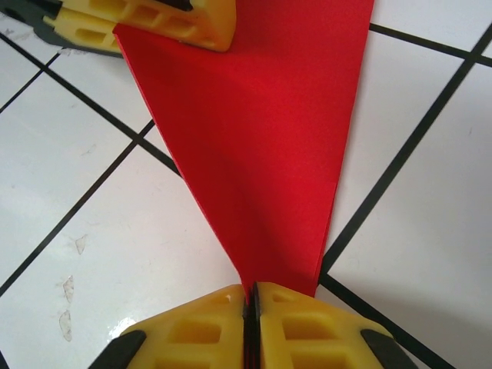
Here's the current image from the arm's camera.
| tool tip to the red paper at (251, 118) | 2.7in. |
